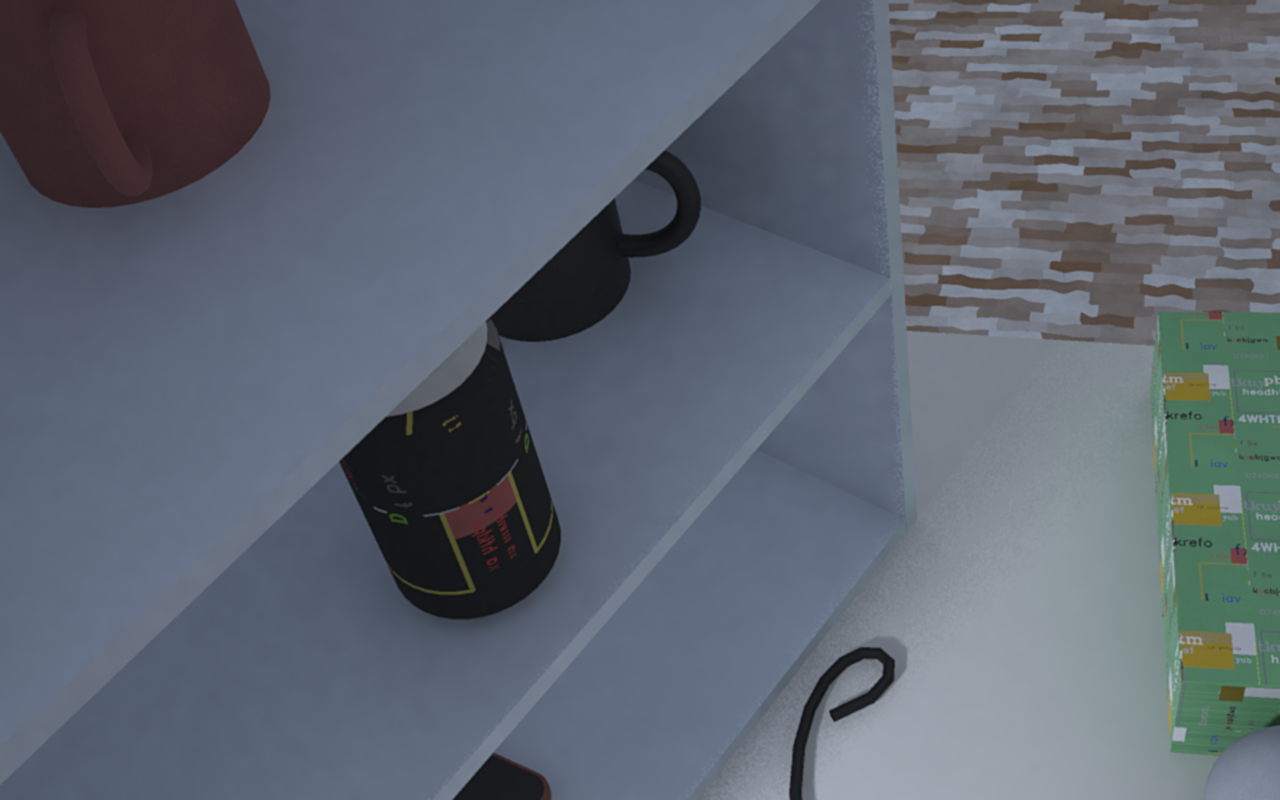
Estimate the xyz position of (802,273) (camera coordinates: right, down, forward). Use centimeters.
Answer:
(6.8, -5.3, 66.7)

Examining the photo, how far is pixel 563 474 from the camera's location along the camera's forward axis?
0.61 meters

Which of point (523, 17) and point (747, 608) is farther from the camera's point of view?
point (747, 608)

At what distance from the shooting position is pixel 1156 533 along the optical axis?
75.7 centimetres

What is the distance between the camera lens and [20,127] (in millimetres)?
484

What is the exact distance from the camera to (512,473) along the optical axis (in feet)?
1.74

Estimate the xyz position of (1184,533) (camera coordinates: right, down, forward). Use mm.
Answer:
(236, 58, 687)

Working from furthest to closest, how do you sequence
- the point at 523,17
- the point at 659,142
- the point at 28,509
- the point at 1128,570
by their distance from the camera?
the point at 1128,570, the point at 523,17, the point at 659,142, the point at 28,509

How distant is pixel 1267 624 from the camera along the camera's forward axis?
65.1 centimetres

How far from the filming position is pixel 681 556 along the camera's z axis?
78.2 cm

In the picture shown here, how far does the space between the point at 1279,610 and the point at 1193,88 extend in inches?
75.10

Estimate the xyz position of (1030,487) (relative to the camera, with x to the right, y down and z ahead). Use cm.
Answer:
(19.4, 4.3, 78.8)

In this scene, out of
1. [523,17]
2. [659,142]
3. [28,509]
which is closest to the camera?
[28,509]

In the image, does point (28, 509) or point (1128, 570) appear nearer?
point (28, 509)

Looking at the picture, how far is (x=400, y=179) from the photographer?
48.7 cm

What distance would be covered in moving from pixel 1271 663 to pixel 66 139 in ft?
1.62

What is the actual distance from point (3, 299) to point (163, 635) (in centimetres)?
16.4

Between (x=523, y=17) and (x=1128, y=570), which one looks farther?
(x=1128, y=570)

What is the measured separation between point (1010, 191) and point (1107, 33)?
1.322ft

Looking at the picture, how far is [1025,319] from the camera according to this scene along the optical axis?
2.13 metres

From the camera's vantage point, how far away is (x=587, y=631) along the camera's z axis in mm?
566

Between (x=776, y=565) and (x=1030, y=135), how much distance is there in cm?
175.4

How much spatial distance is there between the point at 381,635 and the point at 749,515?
0.27m
